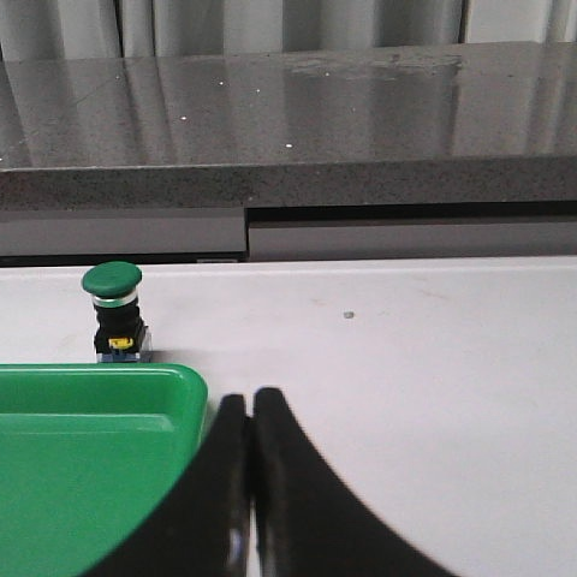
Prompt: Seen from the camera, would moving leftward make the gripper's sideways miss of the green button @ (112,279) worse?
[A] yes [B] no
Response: [B] no

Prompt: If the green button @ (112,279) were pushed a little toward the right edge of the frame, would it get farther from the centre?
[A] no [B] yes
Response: [A] no

